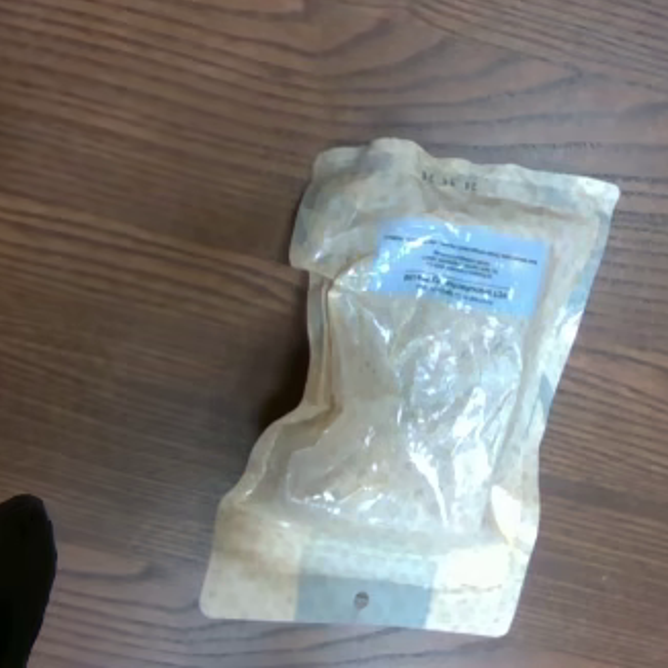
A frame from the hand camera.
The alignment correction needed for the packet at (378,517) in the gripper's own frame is 0.2 in left and 5.6 in down.
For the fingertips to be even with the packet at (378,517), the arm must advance 6.0 in.
